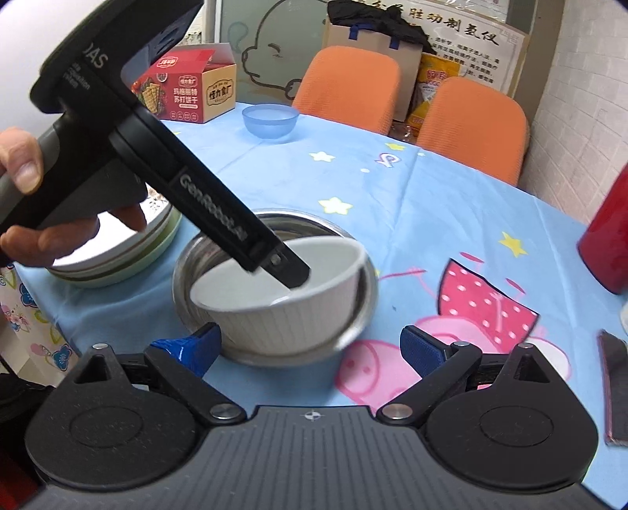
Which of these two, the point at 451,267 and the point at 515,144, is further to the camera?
the point at 515,144

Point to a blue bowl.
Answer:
[271, 119]

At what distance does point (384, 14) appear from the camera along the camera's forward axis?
36.02 inches

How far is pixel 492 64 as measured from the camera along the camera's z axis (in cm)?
93.7

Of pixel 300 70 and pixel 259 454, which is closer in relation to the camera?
pixel 259 454

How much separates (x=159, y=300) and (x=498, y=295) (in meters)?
0.331

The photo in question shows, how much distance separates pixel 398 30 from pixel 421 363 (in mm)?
1273

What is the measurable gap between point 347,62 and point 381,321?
3.100 ft

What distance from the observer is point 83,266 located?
184 mm

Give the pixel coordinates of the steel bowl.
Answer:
(364,274)

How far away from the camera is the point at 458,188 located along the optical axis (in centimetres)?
42.9

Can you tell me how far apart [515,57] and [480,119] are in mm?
571

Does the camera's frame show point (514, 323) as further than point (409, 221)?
No

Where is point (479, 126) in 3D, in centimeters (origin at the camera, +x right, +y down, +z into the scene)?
(54.1, -42.9, 78.9)

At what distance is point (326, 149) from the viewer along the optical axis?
0.465 metres

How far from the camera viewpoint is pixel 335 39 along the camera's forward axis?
1.031 m

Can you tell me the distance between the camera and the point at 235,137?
470mm

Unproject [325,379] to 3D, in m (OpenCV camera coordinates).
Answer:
(0.007, 0.087, 0.194)

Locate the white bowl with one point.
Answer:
[283, 314]

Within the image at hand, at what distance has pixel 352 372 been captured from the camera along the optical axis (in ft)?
0.654
